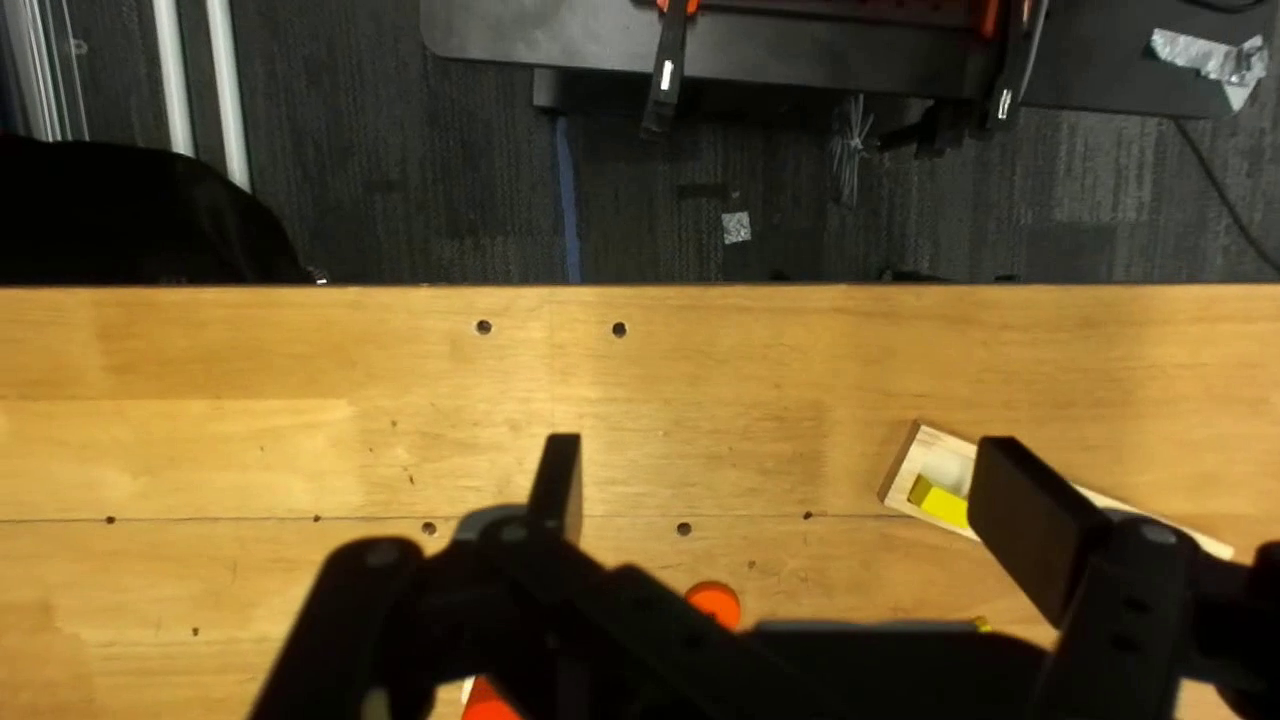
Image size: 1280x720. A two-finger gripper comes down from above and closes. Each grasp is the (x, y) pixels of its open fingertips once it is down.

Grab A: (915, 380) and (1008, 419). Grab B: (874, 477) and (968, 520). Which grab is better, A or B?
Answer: B

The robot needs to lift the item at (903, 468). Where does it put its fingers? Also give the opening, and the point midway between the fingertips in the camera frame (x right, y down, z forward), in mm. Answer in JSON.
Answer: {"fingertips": [[879, 460], [961, 504]], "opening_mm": 59, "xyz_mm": [169, 72, 445]}

